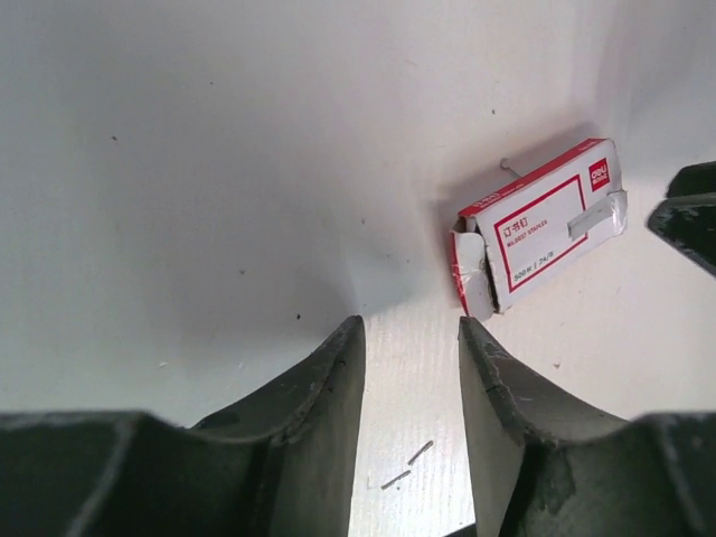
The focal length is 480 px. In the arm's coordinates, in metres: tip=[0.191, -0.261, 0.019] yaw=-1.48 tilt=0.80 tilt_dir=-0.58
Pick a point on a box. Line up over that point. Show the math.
Box: pixel (534, 226)
Going straight down, the gripper lands at: (390, 316)
Offset right in the image ~ 0.052 m
Offset up in the image ~ 0.025 m
Image right, in the arm's axes = (cos(yaw), sin(yaw)) = (cos(-1.48), sin(-1.48)) = (0.091, -0.996)
Image up, in the arm's axes = (-sin(yaw), cos(yaw)) = (0.996, 0.091)
Move = offset right * image right + offset up * image up = 0.052 * (0.091, -0.996) + 0.025 * (0.996, 0.091) = (0.030, -0.050) m
Goal = tip + move = (0.191, -0.261) + (0.030, -0.050) = (0.221, -0.311) m
Distance to move = sqrt(0.030**2 + (-0.050)**2) = 0.058 m
Lined up before moving (within 0.02 m)? 0.058 >= 0.02, so no
